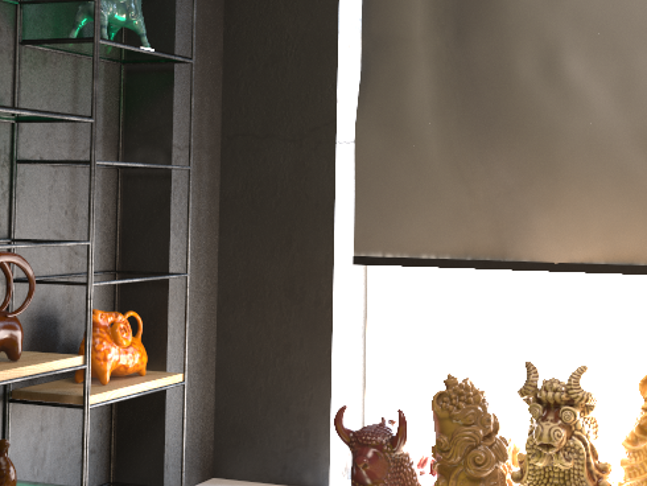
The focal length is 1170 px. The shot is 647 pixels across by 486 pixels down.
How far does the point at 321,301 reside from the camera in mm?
3919

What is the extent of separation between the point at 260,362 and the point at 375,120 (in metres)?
0.91

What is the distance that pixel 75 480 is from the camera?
3742 millimetres

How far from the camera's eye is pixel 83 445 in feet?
10.9

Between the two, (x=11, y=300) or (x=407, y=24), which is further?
(x=407, y=24)

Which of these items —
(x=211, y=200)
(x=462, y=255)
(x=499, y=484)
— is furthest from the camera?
(x=211, y=200)

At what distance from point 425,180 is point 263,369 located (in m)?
0.86

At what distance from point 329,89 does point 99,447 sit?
53.4 inches

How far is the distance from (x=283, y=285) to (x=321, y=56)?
0.78 metres

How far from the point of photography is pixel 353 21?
3.97 meters

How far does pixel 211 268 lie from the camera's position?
405 cm

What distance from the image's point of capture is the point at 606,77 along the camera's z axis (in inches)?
137

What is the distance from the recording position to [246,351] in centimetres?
405

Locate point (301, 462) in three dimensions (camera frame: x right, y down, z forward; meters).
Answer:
(-0.07, 0.72, 3.96)

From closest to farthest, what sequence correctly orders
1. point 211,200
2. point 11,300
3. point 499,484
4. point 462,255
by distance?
point 499,484 < point 11,300 < point 462,255 < point 211,200

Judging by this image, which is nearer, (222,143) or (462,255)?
(462,255)

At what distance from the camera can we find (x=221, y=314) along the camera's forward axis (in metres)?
4.08

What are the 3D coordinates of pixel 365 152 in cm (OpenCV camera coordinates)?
(14, -30, 383)

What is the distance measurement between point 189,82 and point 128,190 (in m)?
0.40

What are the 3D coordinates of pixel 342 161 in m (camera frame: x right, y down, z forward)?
(0.07, -0.27, 3.93)

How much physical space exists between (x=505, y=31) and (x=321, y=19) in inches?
25.7

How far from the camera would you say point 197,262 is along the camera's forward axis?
3.97 metres

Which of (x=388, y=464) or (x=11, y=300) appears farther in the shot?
(x=11, y=300)
